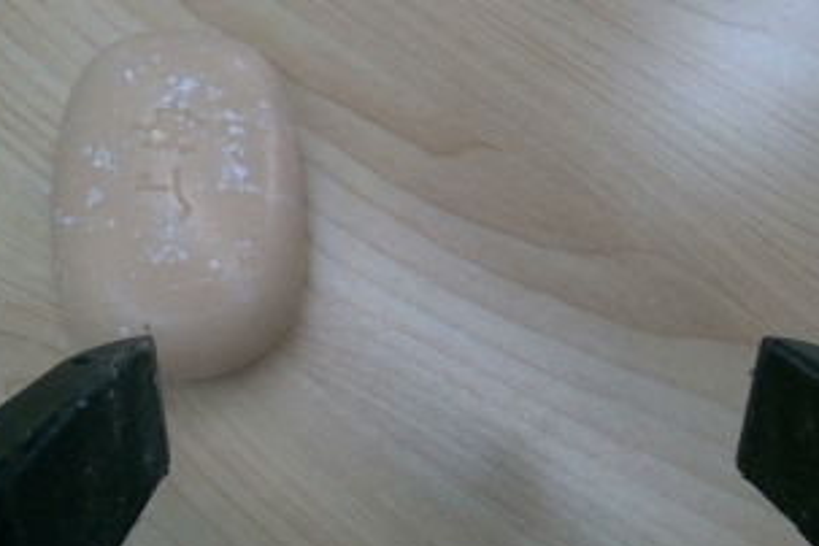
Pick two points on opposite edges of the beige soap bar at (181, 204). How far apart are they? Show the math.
True size ≈ 5.4 cm
Endpoints: (55, 213), (301, 197)
Size in the image = sqrt((301 - 55)^2 + (213 - 197)^2) = 247 px
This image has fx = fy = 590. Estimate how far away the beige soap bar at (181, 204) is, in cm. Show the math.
Depth = focal length * true size / size in the image = 590 * 5.4 / 247 = 12.9 cm
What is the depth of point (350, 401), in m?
0.147
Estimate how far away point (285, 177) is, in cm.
14.0
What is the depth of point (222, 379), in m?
0.146
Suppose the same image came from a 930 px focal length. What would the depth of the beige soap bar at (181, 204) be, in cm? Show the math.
Depth = focal length * true size / size in the image = 930 * 5.4 / 247 = 20.3 cm
